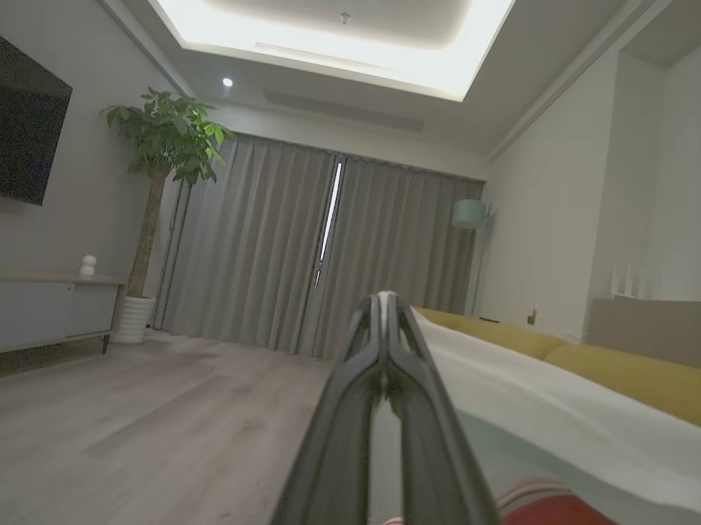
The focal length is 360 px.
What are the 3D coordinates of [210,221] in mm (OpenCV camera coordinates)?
(-1366, -403, 3641)

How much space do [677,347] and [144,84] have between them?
3686mm

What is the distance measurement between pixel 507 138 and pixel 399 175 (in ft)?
3.597

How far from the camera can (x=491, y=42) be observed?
2.161 m

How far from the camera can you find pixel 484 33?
2210mm

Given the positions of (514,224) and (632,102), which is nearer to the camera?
(632,102)

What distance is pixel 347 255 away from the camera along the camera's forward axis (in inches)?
141.74

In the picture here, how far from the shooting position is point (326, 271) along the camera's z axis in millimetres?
3587

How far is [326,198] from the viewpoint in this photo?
3661 millimetres

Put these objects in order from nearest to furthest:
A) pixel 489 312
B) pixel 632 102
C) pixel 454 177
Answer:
1. pixel 632 102
2. pixel 489 312
3. pixel 454 177

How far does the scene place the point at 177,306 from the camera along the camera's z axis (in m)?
3.551

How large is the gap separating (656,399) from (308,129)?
3488 mm

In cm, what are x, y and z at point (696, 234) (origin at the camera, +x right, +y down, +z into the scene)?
(145.4, -12.3, 135.3)

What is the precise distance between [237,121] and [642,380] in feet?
12.359

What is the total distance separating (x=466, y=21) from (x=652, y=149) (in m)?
1.349

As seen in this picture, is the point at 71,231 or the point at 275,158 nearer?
the point at 71,231

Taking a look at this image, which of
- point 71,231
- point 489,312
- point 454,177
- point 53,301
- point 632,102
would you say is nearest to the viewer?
point 632,102

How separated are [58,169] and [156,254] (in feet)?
4.351

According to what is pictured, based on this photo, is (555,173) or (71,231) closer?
(555,173)

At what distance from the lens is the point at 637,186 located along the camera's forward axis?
163.4 centimetres

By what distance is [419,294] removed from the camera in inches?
139.11

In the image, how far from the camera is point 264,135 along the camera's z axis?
11.916ft

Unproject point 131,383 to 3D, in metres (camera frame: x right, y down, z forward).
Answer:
(-1.202, 0.665, 2.005)
